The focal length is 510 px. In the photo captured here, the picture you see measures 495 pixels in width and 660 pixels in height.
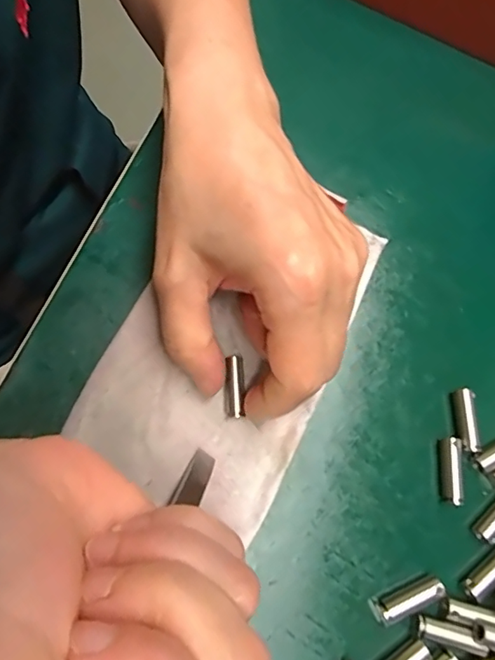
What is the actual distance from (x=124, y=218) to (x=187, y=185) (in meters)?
0.068

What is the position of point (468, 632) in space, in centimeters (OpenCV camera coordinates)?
(7.6, 10.5, 19.2)

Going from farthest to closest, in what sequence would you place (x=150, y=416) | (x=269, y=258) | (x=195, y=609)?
(x=150, y=416) → (x=269, y=258) → (x=195, y=609)

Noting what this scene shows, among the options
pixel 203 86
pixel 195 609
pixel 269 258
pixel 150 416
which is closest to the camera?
pixel 195 609

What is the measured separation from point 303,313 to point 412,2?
0.213m

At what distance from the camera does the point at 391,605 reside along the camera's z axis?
0.628 feet

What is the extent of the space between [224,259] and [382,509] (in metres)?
0.118

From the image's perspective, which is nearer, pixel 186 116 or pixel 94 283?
pixel 186 116

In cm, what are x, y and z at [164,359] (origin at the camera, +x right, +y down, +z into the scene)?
(-3.4, 1.2, 20.6)

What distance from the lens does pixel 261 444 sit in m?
0.207

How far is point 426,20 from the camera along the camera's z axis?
270mm

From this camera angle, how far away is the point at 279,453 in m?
0.206

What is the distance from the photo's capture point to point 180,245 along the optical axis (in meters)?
0.174

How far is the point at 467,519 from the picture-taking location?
211 millimetres

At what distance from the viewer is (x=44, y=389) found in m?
0.205

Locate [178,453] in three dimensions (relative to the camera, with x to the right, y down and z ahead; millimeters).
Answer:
(-28, 48, 201)

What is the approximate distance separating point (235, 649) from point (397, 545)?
4.23 inches

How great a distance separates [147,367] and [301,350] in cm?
7.0

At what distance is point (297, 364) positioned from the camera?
0.544 feet

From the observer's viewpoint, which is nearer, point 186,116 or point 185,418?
point 186,116

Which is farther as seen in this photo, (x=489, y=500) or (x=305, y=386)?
(x=489, y=500)

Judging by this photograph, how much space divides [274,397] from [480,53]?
22.9 centimetres

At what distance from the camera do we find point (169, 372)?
0.673 ft
